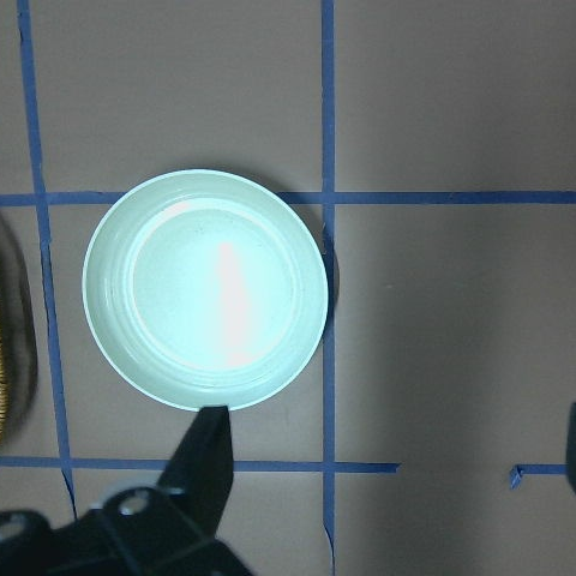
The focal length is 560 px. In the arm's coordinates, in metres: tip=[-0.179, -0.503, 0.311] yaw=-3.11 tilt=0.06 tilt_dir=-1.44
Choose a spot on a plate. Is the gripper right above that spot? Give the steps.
Plate: at (205, 279)
Spot straight below the gripper: (382, 276)
Error right in the image ~ -0.147 m
Error up in the image ~ 0.002 m
Image right, in the arm's axes = (cos(yaw), sin(yaw)) = (cos(-3.11), sin(-3.11)) = (-1.000, -0.032)
Image up, in the arm's axes = (-sin(yaw), cos(yaw)) = (0.032, -1.000)
Move = error right * image right + error up * image up = -0.147 * (-1.000, -0.032) + 0.002 * (0.032, -1.000) = (0.147, 0.003) m
Goal = tip + move = (-0.179, -0.503) + (0.147, 0.003) = (-0.032, -0.500) m
Distance to move = sqrt(0.147**2 + 0.003**2) = 0.147 m
Lined up (within 0.02 m)? 0.147 >= 0.02, so no
